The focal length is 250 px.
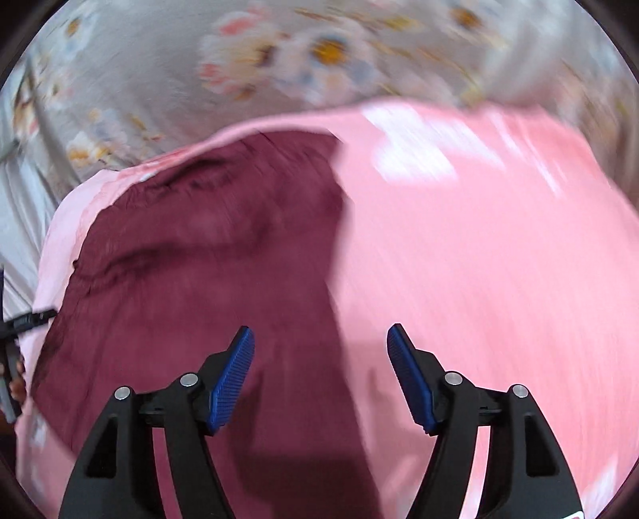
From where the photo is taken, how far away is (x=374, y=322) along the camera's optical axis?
0.185m

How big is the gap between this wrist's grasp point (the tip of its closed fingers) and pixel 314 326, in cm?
6.0

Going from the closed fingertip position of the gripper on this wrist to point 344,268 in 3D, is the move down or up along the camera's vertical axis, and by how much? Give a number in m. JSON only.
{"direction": "up", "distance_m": 0.036}

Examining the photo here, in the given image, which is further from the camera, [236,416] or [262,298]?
[262,298]

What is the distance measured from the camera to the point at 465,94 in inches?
14.23

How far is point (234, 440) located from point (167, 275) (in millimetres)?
198

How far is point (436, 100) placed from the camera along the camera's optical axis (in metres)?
0.394

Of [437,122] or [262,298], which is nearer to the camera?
[262,298]

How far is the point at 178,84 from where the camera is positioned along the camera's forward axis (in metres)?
0.335

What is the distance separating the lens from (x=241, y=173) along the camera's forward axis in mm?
339

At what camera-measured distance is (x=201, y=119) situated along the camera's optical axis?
0.431 metres

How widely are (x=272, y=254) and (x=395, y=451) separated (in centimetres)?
19.8

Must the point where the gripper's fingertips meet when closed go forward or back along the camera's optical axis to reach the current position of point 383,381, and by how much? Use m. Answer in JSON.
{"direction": "forward", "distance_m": 0.025}

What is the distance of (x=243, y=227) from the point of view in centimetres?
27.6

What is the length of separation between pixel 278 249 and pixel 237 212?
0.329 ft

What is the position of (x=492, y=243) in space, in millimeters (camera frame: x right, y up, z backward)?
(180, 26, -213)

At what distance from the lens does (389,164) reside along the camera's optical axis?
32.5cm

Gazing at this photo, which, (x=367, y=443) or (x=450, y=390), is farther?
(x=367, y=443)

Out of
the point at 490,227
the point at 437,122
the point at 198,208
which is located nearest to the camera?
the point at 490,227

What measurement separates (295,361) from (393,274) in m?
0.111

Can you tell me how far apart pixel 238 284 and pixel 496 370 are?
22.8 cm

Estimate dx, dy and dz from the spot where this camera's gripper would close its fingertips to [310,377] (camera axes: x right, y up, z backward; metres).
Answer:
(-0.008, -0.041, -0.033)

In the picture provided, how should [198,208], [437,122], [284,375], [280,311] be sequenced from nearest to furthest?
[284,375]
[280,311]
[198,208]
[437,122]

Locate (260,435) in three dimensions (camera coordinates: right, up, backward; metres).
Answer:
(-0.042, -0.115, -0.137)

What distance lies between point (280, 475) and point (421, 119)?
0.580 m

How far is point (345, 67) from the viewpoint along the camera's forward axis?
1.173 feet

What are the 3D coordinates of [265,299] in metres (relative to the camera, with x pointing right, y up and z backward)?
(-0.046, -0.027, -0.202)
